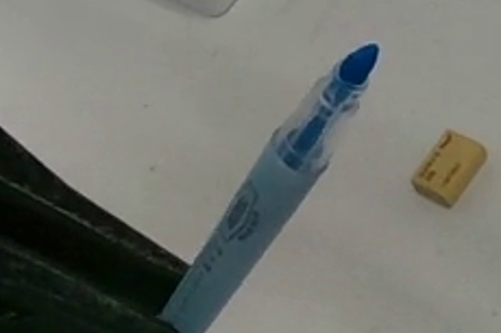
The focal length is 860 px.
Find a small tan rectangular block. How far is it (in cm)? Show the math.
Pixel: (456, 162)
Edges: (429, 197), (469, 140)
Size in pixels = √((469 - 429)² + (197 - 140)²) = 70 px
Physical size ≈ 3.4 cm
Depth = focal length × physical size / size in pixels = 860 × 3.4 / 70 = 41.8 cm
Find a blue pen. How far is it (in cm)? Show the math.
Pixel: (290, 166)
Edges: (249, 174), (296, 205)
Size in pixels = √((296 - 249)² + (205 - 174)²) = 56 px
Physical size ≈ 1.0 cm
Depth = focal length × physical size / size in pixels = 860 × 1.0 / 56 = 15.4 cm
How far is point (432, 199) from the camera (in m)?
0.415
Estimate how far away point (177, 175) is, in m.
0.483
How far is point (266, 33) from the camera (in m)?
0.503
